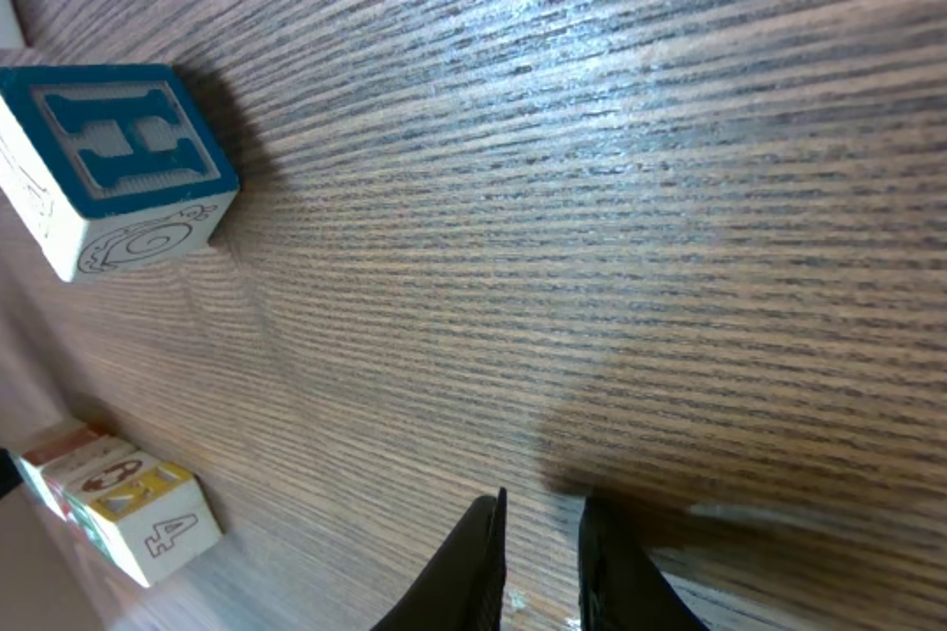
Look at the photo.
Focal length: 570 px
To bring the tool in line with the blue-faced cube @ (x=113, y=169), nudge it left.
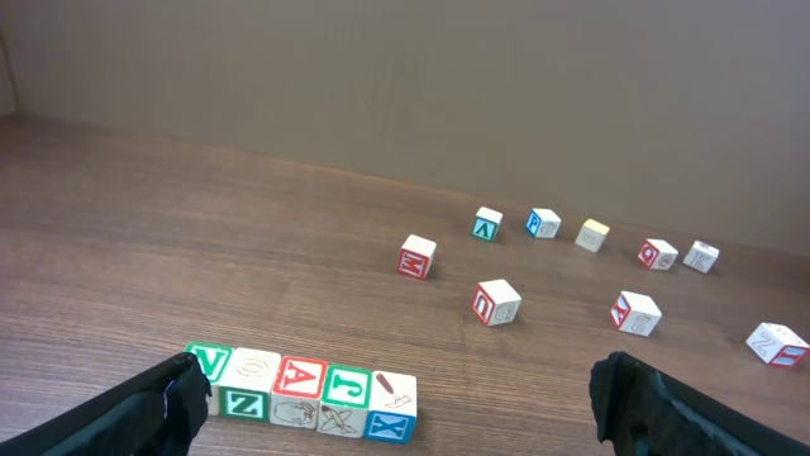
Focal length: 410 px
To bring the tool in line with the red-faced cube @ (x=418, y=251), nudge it right.
